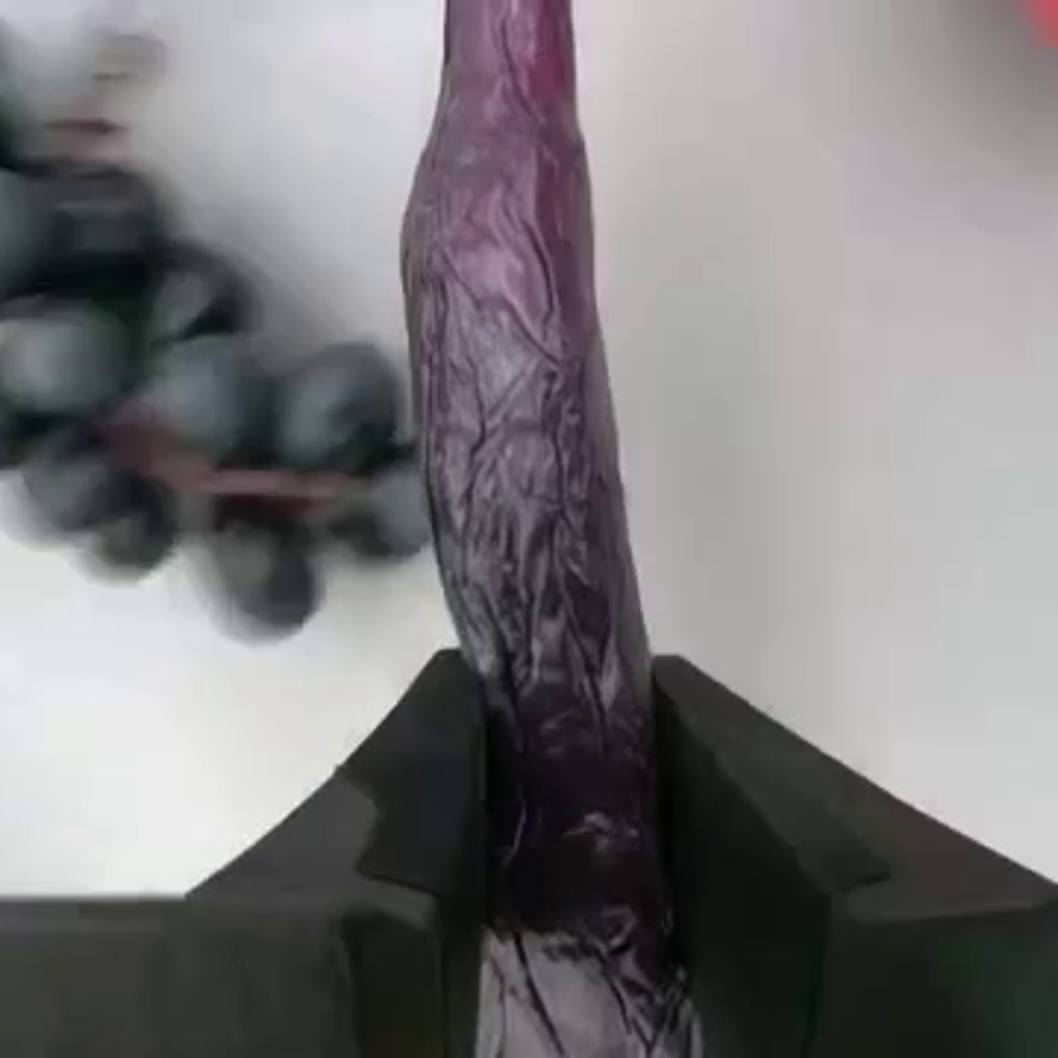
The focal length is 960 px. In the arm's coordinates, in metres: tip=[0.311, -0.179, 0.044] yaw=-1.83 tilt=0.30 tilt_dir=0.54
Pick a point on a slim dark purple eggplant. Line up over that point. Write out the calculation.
Slim dark purple eggplant: pixel (580, 997)
Going straight down, the gripper lands at: (562, 704)
Gap right in the picture ≈ 0.005 m
Gap up in the picture ≈ -0.018 m
Picture right, in the arm's axes = (cos(yaw), sin(yaw)) = (cos(-1.83), sin(-1.83)) = (-0.256, -0.967)
Picture up, in the arm's axes = (-sin(yaw), cos(yaw)) = (0.967, -0.256)
Move = gap right × picture right + gap up × picture up = 0.005 × (-0.256, -0.967) + (-0.018) × (0.967, -0.256) = (-0.019, 0.000) m
Target = tip + move = (0.311, -0.179) + (-0.019, 0.000) = (0.292, -0.179) m
Distance to move = √((-0.019)² + 0.000²) = 0.019 m
Lined up already (within 0.02 m)? 0.019 < 0.02, so yes
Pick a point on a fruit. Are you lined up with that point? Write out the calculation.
Fruit: pixel (339, 395)
Going straight down, the gripper lands at: (562, 704)
Gap right in the picture ≈ -0.032 m
Gap up in the picture ≈ 0.035 m
Picture right, in the arm's axes = (cos(yaw), sin(yaw)) = (cos(-1.83), sin(-1.83)) = (-0.256, -0.967)
Picture up, in the arm's axes = (-sin(yaw), cos(yaw)) = (0.967, -0.256)
Move = gap right × picture right + gap up × picture up = -0.032 × (-0.256, -0.967) + 0.035 × (0.967, -0.256) = (0.042, 0.022) m
Target = tip + move = (0.311, -0.179) + (0.042, 0.022) = (0.353, -0.157) m
Distance to move = √(0.042² + 0.022²) = 0.047 m
Lined up (within 0.02 m)? 0.047 ≥ 0.02, so no
